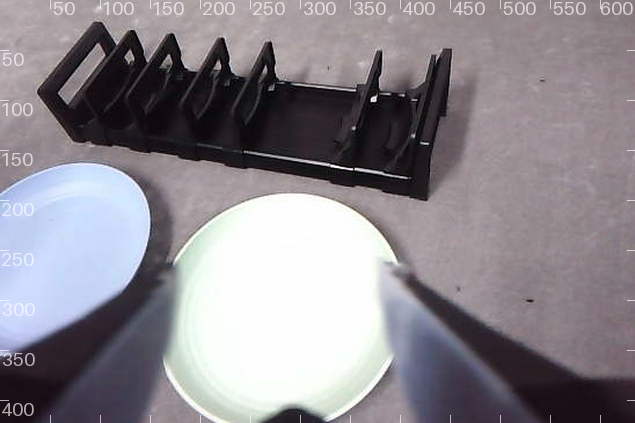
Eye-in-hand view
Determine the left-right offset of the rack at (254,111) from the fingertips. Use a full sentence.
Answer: With respect to the gripper tips, the lateral displacement of the rack at (254,111) is 3.3 centimeters left.
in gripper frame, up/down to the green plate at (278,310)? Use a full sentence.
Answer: Seen from the wrist camera, the green plate at (278,310) sits off the gripper axis vertically, at 19.0 centimeters down.
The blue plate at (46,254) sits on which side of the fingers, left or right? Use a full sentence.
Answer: To reach the blue plate at (46,254), the hand has to go left.
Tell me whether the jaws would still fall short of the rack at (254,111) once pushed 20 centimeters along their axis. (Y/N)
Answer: Y
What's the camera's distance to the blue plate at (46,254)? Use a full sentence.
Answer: The blue plate at (46,254) lies at roughly 50.7 centimeters from the camera.
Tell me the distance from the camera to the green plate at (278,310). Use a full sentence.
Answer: The photo places the green plate at (278,310) at a depth of 43.2 centimeters.
